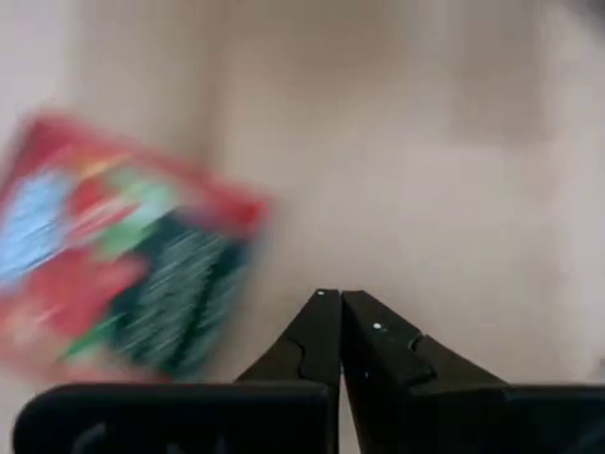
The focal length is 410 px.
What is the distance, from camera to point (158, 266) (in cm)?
10.9

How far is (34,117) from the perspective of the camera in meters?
0.113

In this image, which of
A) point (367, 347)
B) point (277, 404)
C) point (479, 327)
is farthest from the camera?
point (479, 327)

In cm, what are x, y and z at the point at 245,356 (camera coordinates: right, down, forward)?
(-1.5, 3.4, 10.8)

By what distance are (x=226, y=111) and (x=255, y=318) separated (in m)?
0.057

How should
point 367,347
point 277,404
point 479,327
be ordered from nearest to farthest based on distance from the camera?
point 277,404, point 367,347, point 479,327

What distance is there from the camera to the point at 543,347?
0.110 meters

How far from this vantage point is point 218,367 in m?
0.107

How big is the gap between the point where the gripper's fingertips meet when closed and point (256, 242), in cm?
2.7

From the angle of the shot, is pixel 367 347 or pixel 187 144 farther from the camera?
pixel 187 144

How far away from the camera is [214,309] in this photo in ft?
0.356

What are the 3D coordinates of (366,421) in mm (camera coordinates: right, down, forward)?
(13, 39, 81)

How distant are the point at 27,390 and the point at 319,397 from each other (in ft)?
0.348

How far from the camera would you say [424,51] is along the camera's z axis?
11.6cm

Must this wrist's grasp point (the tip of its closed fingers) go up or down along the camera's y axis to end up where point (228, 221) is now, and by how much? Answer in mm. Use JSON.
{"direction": "up", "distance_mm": 21}

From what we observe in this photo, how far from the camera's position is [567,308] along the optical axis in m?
0.112

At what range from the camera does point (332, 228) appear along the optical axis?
0.111m

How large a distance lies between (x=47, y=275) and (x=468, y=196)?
0.116 meters

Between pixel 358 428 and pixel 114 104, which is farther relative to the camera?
pixel 114 104

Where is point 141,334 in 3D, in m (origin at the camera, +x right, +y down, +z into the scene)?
(-0.043, 0.028, 0.108)

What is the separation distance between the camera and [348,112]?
4.50 inches

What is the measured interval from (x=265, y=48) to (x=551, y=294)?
0.105 metres

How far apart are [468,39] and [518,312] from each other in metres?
0.077

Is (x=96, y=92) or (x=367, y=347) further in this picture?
(x=96, y=92)

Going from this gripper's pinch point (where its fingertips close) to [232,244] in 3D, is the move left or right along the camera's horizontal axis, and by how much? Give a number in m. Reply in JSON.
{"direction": "left", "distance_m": 0.029}

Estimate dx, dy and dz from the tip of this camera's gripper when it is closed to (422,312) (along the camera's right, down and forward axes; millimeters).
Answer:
(22, 3, 1)
